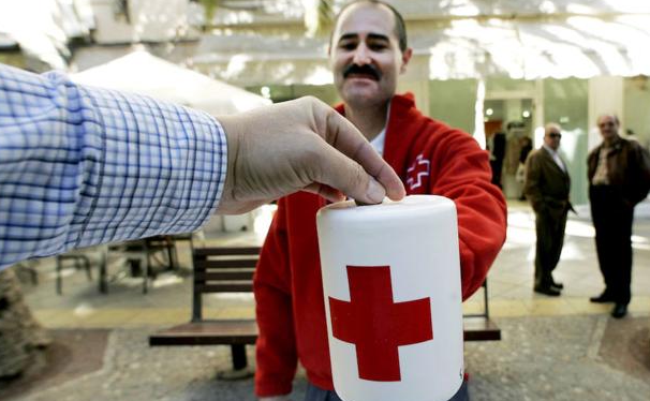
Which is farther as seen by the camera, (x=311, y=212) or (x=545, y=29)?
(x=545, y=29)

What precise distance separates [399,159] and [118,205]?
0.90 m

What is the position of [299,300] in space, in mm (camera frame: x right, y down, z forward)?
(-74, 293, 1472)

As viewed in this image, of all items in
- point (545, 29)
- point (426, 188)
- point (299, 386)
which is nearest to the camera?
point (426, 188)

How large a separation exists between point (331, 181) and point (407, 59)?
3.67 ft

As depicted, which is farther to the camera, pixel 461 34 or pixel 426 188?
pixel 461 34

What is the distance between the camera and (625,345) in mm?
3876

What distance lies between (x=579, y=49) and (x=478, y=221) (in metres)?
8.44

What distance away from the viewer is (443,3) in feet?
30.5

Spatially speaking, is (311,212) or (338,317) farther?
(311,212)

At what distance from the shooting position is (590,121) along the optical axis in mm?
10180

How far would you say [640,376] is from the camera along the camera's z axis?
3404 mm

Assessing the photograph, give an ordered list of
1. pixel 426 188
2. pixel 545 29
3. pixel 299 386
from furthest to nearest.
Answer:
pixel 545 29, pixel 299 386, pixel 426 188

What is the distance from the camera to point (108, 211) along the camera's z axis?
2.39ft

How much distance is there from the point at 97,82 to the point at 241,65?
13.4 ft

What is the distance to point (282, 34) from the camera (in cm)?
946

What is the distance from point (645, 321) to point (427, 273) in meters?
4.48

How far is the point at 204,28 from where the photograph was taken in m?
9.57

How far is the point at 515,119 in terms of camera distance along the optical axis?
10719 millimetres

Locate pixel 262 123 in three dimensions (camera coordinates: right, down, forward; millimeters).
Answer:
(-101, -123, 811)

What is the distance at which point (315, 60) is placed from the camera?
336 inches

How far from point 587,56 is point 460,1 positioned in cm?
247

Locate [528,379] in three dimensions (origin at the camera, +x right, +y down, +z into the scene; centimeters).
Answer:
(140, 123, 348)
